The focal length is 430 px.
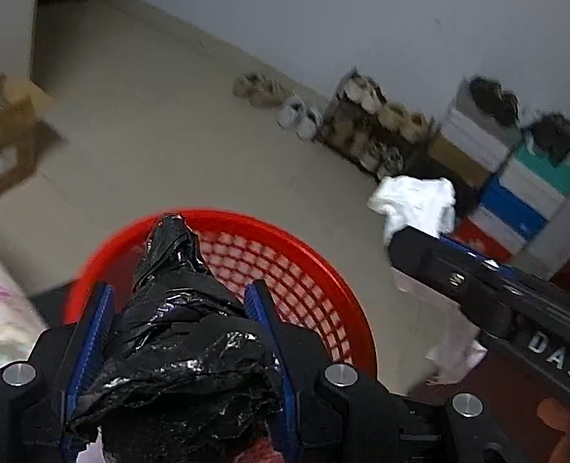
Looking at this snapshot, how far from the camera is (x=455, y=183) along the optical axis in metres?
1.613

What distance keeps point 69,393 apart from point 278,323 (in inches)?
1.90

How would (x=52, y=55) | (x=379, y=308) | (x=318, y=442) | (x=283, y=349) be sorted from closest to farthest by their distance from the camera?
(x=318, y=442) < (x=283, y=349) < (x=379, y=308) < (x=52, y=55)

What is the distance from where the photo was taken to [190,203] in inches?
49.34

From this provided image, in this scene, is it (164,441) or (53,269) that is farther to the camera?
(53,269)

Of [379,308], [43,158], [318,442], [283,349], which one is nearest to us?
[318,442]

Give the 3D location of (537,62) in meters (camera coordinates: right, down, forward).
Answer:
(1.049, -0.609, 1.418)

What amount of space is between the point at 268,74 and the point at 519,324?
1.961 m

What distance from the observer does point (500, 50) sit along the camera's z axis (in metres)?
1.466

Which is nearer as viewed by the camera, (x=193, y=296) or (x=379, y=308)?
(x=193, y=296)

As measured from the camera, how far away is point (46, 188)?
1.061 meters

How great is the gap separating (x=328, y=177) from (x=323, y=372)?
5.166ft

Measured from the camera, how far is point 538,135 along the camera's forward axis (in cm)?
140.2

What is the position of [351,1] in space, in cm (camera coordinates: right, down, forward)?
(31.8, -92.1, 159.6)

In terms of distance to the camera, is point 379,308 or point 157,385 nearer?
point 157,385

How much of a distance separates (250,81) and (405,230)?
1727mm

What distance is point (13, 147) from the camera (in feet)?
3.031

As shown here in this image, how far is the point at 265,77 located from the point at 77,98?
2.730ft

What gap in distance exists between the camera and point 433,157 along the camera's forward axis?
1610 mm

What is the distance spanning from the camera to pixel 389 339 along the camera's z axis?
4.061 ft

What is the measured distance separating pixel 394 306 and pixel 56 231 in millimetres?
1015

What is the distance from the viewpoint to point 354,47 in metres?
1.710

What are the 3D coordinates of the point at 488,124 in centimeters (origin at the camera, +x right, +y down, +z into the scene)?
(77.9, -36.6, 146.1)
